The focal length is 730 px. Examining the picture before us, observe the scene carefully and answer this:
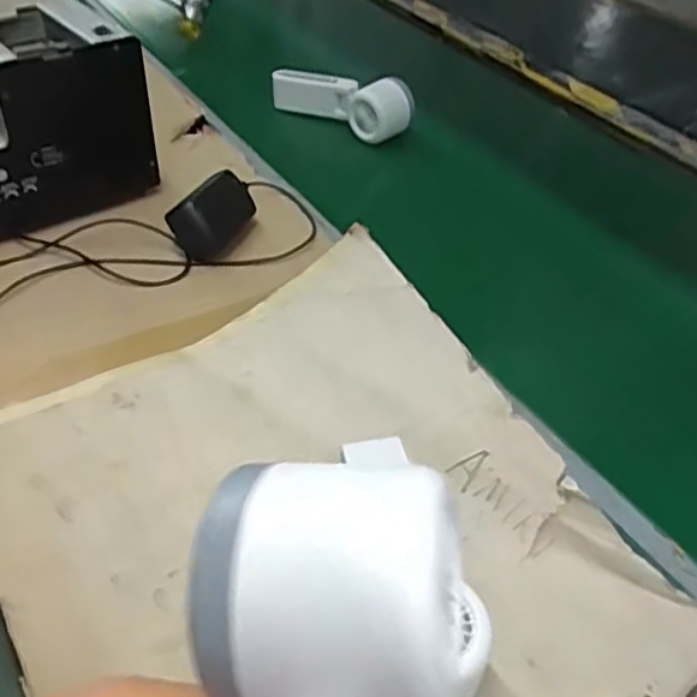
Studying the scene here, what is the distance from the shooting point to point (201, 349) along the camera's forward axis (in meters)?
0.558

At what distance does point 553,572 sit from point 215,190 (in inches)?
16.75

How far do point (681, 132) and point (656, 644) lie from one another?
2.264 feet

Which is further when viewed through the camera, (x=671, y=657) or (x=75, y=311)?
(x=75, y=311)

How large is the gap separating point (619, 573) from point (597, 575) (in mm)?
12

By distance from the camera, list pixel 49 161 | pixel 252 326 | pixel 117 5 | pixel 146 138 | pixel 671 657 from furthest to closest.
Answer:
1. pixel 117 5
2. pixel 146 138
3. pixel 49 161
4. pixel 252 326
5. pixel 671 657

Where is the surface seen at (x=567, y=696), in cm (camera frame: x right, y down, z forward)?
(11.4, 18.0, 37.9)

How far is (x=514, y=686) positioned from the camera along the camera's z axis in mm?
379

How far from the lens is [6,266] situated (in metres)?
0.631

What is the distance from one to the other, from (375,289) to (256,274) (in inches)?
5.26

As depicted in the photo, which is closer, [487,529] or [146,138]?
[487,529]

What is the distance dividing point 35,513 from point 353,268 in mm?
276

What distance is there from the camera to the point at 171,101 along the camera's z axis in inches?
31.39

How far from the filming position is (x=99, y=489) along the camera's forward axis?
45.1 cm

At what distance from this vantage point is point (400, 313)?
1.733 ft

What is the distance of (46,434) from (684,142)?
0.781 meters

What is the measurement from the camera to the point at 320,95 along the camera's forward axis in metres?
0.865

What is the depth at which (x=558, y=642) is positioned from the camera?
1.312ft

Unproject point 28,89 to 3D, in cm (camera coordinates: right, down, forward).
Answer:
(-26.2, -21.2, 59.8)

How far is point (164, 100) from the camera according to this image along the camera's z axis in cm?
78.7

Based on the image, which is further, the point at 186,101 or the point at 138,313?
the point at 186,101

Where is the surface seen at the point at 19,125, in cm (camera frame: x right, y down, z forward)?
(-29.3, -19.9, 65.2)

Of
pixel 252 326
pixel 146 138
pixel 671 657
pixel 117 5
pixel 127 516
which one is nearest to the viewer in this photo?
pixel 671 657
